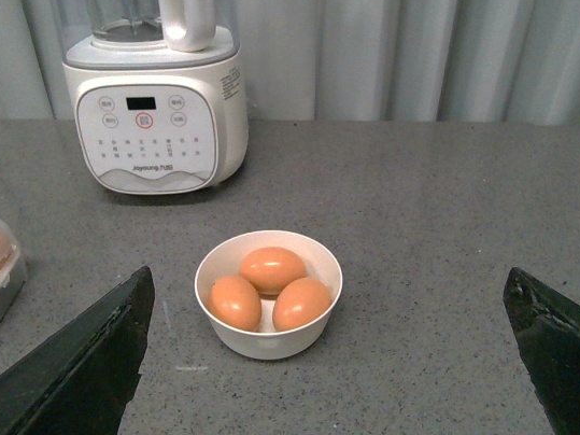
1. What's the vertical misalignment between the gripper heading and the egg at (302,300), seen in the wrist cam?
down by 17.6 cm
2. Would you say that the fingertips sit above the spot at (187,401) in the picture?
yes
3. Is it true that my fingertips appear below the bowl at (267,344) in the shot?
no
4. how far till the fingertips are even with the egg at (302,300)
16.5 cm
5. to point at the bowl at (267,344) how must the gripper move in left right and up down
left by 2.2 cm, then down by 19.2 cm
